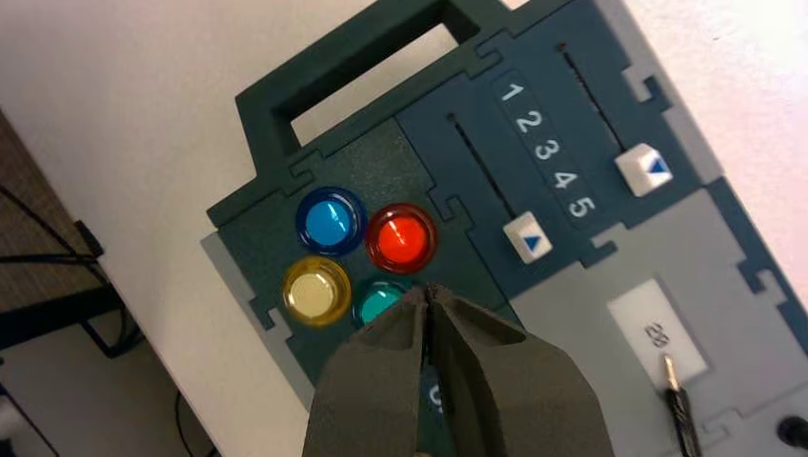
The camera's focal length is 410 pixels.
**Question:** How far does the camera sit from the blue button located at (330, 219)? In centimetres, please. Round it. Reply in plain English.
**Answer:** The blue button located at (330, 219) appears at a camera distance of 18 cm.

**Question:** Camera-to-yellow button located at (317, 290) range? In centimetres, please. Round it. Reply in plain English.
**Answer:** In this image, the depth of the yellow button located at (317, 290) is roughly 18 cm.

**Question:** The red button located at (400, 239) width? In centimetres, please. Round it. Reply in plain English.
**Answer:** A gripper closing on the red button located at (400, 239) needs an opening of about 3 cm.

